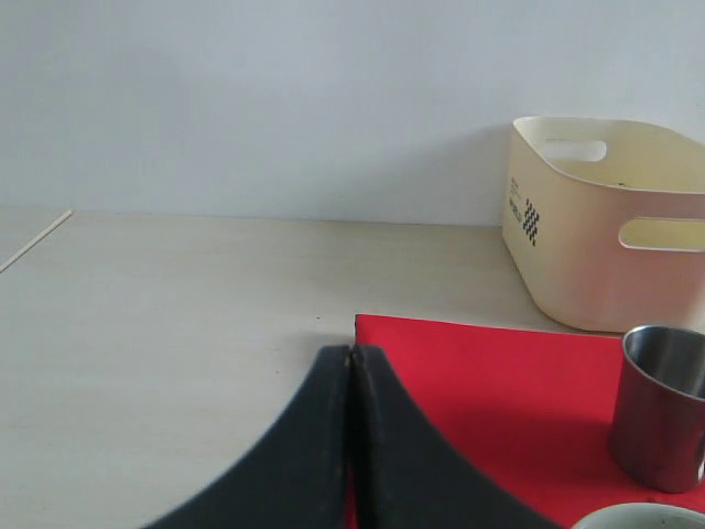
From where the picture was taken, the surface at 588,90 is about 625 mm away.
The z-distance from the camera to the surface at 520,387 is 412 mm.
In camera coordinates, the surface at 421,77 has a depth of 624 mm.
